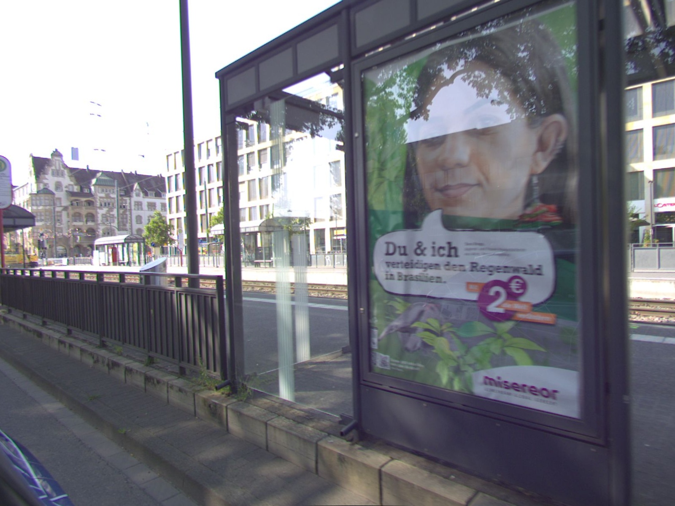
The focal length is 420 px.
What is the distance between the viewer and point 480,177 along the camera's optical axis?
6.48 feet

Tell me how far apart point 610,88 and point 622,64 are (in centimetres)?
9

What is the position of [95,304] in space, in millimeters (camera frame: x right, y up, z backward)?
(-3125, -649, -5602)

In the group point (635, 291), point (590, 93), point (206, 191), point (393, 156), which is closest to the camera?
point (635, 291)

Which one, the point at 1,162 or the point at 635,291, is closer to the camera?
the point at 635,291

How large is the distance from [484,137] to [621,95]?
1.94ft

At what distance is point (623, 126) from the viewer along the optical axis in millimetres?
1496

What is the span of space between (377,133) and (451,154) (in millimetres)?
446

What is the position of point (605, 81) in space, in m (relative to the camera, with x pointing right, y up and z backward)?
(1.01, 0.63, -1.53)

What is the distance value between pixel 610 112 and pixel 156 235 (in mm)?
69834

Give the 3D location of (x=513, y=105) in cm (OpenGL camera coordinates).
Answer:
(78, 64, -184)

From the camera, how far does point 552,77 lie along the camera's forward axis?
66.8 inches

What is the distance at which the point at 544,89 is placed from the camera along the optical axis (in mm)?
1734

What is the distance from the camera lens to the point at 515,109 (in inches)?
72.7

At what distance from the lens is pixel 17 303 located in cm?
875

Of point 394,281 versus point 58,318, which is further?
point 394,281

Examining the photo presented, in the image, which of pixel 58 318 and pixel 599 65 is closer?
pixel 599 65

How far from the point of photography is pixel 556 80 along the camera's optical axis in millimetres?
1702

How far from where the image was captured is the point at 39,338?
23.0 ft

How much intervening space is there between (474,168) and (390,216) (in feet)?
1.62

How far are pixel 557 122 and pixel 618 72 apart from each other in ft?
0.88

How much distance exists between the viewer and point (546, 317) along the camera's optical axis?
26.3 ft

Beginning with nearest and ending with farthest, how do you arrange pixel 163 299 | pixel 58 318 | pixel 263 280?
pixel 58 318
pixel 163 299
pixel 263 280
